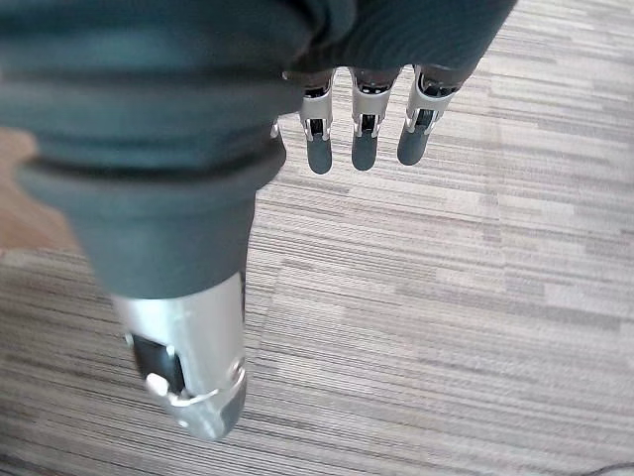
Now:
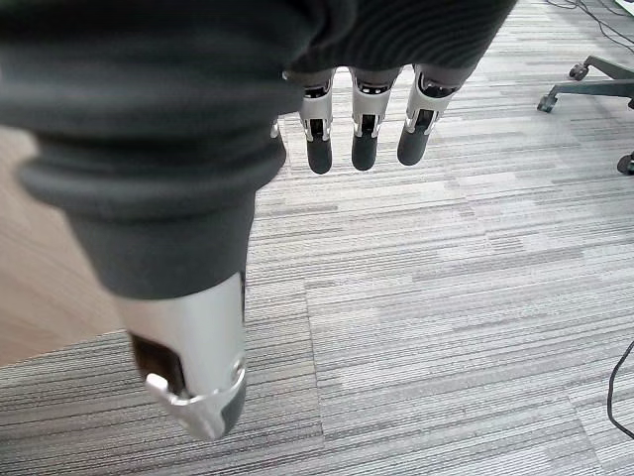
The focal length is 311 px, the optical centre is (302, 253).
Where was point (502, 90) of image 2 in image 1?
[603, 107]
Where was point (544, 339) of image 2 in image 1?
[521, 407]
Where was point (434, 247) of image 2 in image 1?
[435, 264]
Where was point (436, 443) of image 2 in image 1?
[347, 465]
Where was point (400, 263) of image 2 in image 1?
[389, 269]
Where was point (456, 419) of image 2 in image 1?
[378, 451]
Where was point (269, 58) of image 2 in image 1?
on the gripper
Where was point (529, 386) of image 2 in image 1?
[478, 450]
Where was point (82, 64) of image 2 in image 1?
on the gripper
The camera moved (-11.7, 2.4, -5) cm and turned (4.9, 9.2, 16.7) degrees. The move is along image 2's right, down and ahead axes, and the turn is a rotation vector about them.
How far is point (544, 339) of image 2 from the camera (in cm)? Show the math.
In image 1: (521, 407)
Lens distortion: small
With the camera's turn undone = (521, 407) rotated by (-4.9, -9.2, -16.7) degrees = (495, 364)
Disparity in x = 495 - 544 = -49 px
Pixels from centre = 495 - 302 = 193 px
Depth = (focal length * move right - pixels from centre * move ahead) / disparity = (311 * (-11.7) - 193 * (-5)) / (-49) = (-3638.7 - (-965)) / (-49) = -2673.7 / (-49) = 54.6 cm
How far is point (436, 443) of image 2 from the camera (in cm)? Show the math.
In image 1: (347, 465)
Lens distortion: small
With the camera's turn undone = (347, 465) rotated by (-4.9, -9.2, -16.7) degrees = (363, 484)
Disparity in x = 363 - 436 = -73 px
Pixels from centre = 363 - 302 = 61 px
Depth = (focal length * move right - pixels from centre * move ahead) / disparity = (311 * (-11.7) - 61 * (-5)) / (-73) = (-3638.7 - (-305)) / (-73) = -3333.7 / (-73) = 45.7 cm
